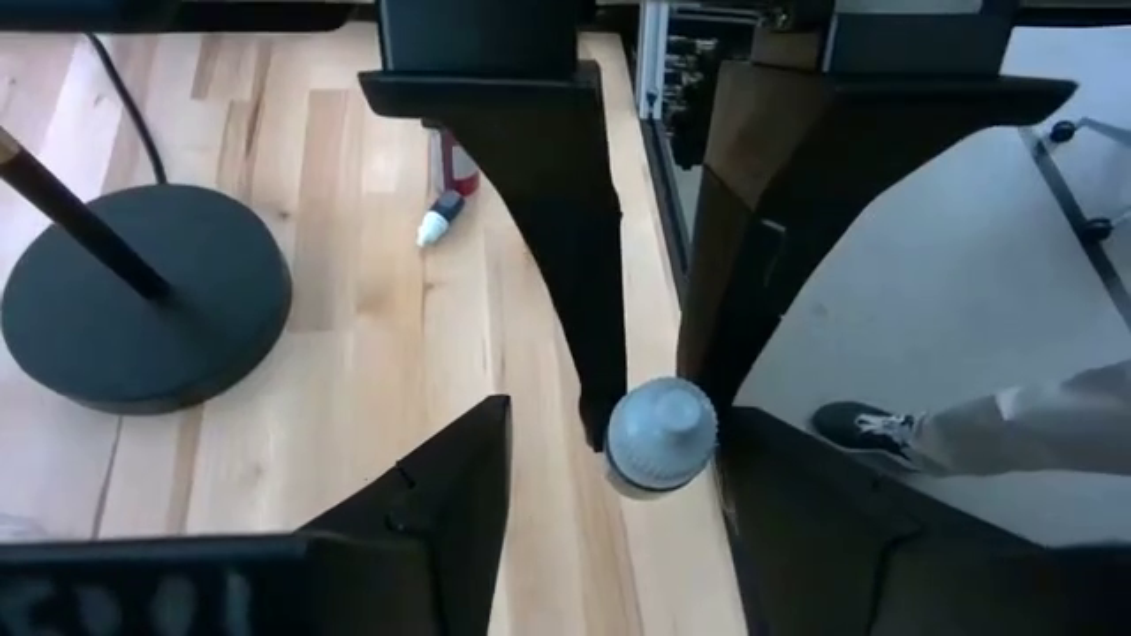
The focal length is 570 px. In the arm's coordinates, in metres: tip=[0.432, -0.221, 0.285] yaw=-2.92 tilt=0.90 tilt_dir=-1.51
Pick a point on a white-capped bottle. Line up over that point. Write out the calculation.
White-capped bottle: at (661, 433)
Where the gripper would land: (623, 423)
Offset right in the image ≈ -0.001 m
Offset up in the image ≈ -0.010 m
Image right, in the arm's axes = (cos(yaw), sin(yaw)) = (cos(-2.92), sin(-2.92)) = (-0.976, -0.220)
Image up, in the arm's axes = (-sin(yaw), cos(yaw)) = (0.220, -0.976)
Move = offset right × image right + offset up × image up = -0.001 × (-0.976, -0.220) + (-0.010) × (0.220, -0.976) = (-0.001, 0.010) m
Target = tip + move = (0.432, -0.221) + (-0.001, 0.010) = (0.431, -0.211) m
Length of the move = √((-0.001)² + 0.010²) = 0.010 m
Lined up already (within 0.02 m)? 0.010 < 0.02, so yes
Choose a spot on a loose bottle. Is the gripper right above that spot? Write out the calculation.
Loose bottle: at (446, 195)
Where the gripper would land: (623, 423)
Offset right in the image ≈ -0.060 m
Offset up in the image ≈ 0.254 m
Image right, in the arm's axes = (cos(yaw), sin(yaw)) = (cos(-2.92), sin(-2.92)) = (-0.976, -0.220)
Image up, in the arm's axes = (-sin(yaw), cos(yaw)) = (0.220, -0.976)
Move = offset right × image right + offset up × image up = -0.060 × (-0.976, -0.220) + 0.254 × (0.220, -0.976) = (0.114, -0.235) m
Target = tip + move = (0.432, -0.221) + (0.114, -0.235) = (0.546, -0.456) m
Length of the move = √(0.114² + (-0.235)²) = 0.261 m
Lined up (within 0.02 m)? 0.261 ≥ 0.02, so no
